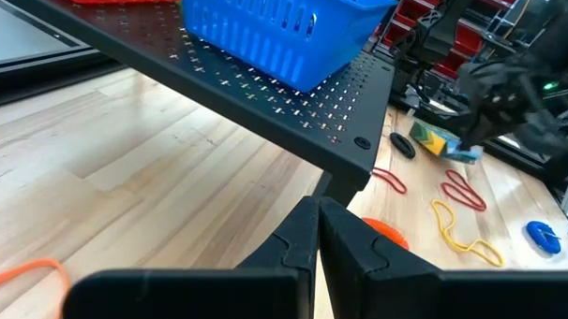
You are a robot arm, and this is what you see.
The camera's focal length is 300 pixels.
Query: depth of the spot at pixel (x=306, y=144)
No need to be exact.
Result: 15 cm from the camera.
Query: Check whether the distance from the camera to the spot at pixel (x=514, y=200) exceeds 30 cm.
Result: yep
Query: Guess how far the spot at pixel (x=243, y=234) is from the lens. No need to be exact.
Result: Depth: 26 cm.
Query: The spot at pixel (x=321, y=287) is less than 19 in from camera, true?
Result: yep
